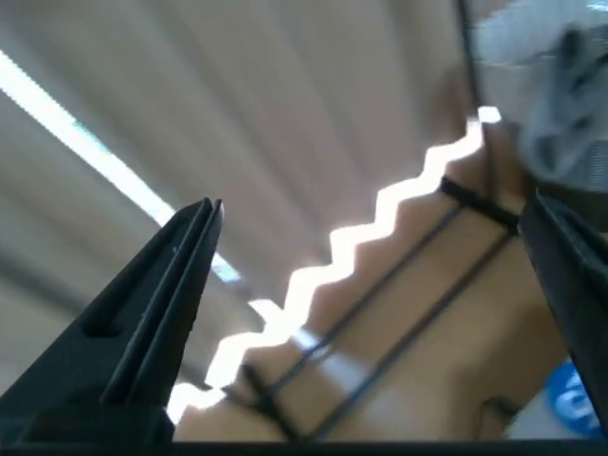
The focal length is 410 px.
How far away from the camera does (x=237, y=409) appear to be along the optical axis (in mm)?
1031

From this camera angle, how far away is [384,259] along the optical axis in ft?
3.58

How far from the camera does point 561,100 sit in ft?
1.96

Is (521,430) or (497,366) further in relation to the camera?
(497,366)

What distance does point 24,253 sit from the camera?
2.361 feet

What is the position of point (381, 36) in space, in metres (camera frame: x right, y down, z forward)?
(0.163, -0.402, 0.863)

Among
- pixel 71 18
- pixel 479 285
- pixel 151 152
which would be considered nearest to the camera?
pixel 71 18

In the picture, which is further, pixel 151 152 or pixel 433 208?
pixel 433 208

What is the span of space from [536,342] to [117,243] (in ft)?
2.81

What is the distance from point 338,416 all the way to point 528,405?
0.42m

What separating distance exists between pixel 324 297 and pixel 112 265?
0.51 meters

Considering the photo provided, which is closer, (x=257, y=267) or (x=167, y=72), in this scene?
(x=167, y=72)

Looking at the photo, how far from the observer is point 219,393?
3.517 ft

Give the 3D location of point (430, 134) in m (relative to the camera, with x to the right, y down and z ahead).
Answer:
(0.340, -0.253, 1.107)

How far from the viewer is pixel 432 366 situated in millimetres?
896

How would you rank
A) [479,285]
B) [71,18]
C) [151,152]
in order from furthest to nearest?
1. [479,285]
2. [151,152]
3. [71,18]

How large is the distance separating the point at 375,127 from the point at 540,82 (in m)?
0.42

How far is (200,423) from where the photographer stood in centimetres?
105.1

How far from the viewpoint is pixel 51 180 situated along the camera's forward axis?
68.9cm

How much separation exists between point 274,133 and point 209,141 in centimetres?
14.0

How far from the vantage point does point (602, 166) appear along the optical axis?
2.411 feet

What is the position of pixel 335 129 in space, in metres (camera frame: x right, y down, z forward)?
(0.069, -0.218, 0.925)

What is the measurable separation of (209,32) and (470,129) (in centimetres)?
80.1
